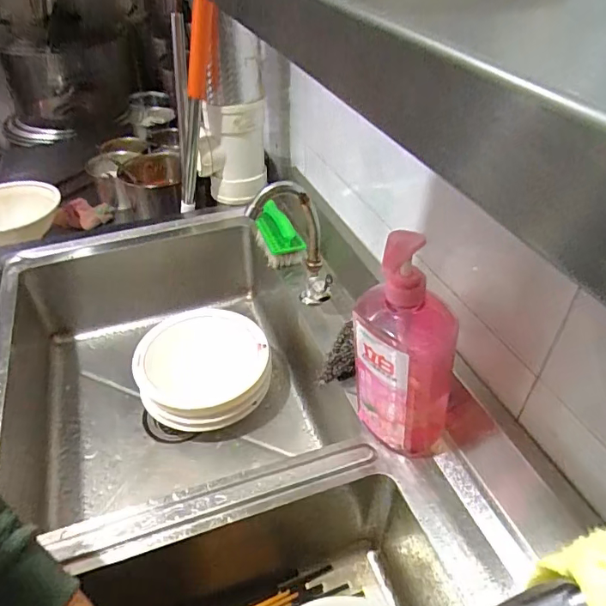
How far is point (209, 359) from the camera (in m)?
0.785
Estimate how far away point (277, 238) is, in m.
0.822
